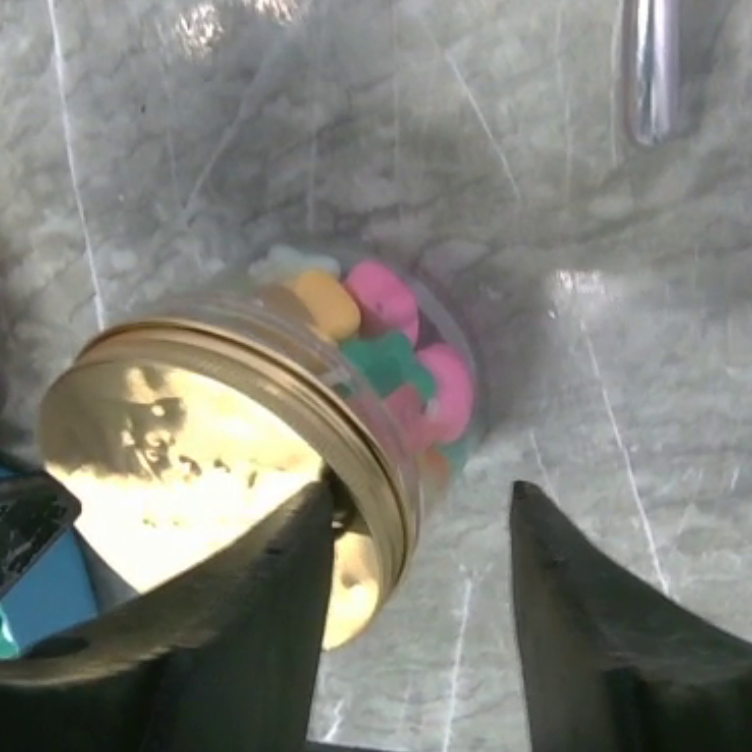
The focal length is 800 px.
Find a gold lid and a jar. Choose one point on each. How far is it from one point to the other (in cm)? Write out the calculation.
Gold lid: pixel (180, 433), depth ~ 15.6 cm
Jar: pixel (306, 367), depth ~ 15.2 cm
Difference in the image plane ~ 2.8 cm
Depth difference = 15.6 - 15.2 = 0.4 cm
Total distance = sqrt(difference in the image plane**2 + depth difference**2) = sqrt(2.8**2 + 0.4**2) = 2.8 cm
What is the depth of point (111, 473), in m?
0.169
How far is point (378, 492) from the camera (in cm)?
15.4
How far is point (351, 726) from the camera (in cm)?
31.1
